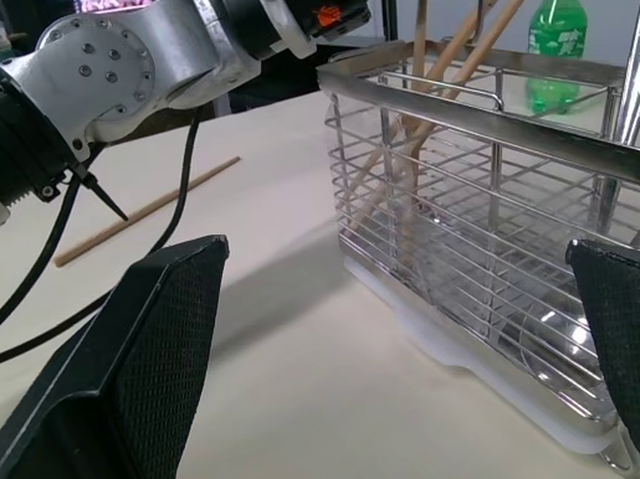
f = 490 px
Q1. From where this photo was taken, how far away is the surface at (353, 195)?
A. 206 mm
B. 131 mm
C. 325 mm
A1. C.

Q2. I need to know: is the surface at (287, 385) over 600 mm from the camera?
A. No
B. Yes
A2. A.

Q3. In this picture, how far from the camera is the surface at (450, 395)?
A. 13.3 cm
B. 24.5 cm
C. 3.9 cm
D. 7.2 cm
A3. B.

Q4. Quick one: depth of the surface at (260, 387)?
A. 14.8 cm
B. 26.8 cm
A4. B.

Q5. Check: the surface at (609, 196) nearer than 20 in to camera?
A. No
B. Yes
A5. B.

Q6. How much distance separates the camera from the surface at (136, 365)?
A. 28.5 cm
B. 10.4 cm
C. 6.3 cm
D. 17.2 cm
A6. C.

